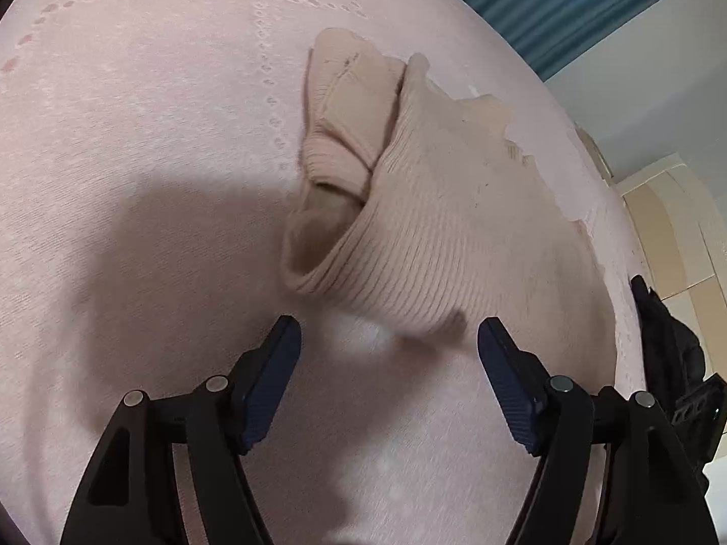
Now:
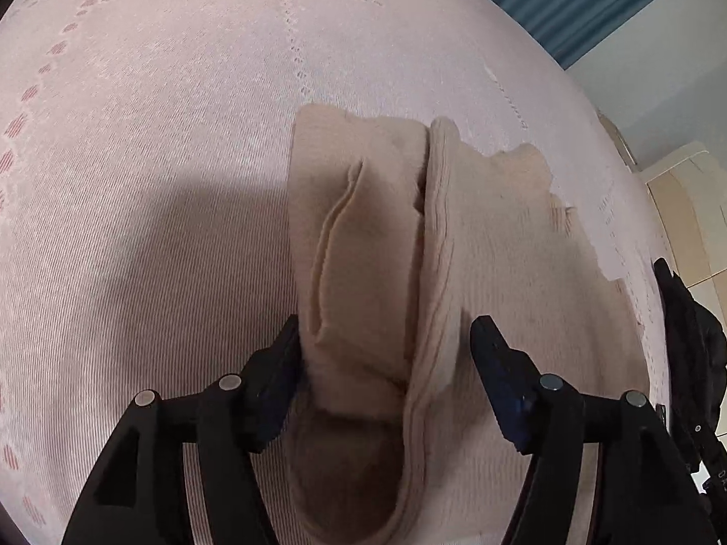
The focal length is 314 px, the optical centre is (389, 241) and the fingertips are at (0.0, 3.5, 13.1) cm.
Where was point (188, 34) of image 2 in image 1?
[148, 49]
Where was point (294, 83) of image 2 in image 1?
[263, 109]
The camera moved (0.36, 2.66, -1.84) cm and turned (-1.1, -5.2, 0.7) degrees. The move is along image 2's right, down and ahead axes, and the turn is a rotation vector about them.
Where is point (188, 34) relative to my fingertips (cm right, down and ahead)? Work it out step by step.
Match in image 1: (148, 49)
Lens distortion: too large to triangulate
Depth ~ 14.6 cm
Right of the camera ~ -13.7 cm
Down from the camera ~ -14.2 cm
From the fingertips = (right, down, depth) - fingertips = (-13.7, -14.2, 14.6) - (0.0, 3.5, 13.1) = (-13.7, -17.7, 1.5) cm
Between the fingers? no
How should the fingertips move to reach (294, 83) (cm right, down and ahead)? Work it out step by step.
Match in image 1: (263, 109)
Lens distortion: too large to triangulate
Depth ~ 17.9 cm
Right of the camera ~ -6.1 cm
Down from the camera ~ -10.3 cm
From the fingertips = (right, down, depth) - fingertips = (-6.1, -10.3, 17.9) - (0.0, 3.5, 13.1) = (-6.1, -13.8, 4.8) cm
Between the fingers? no
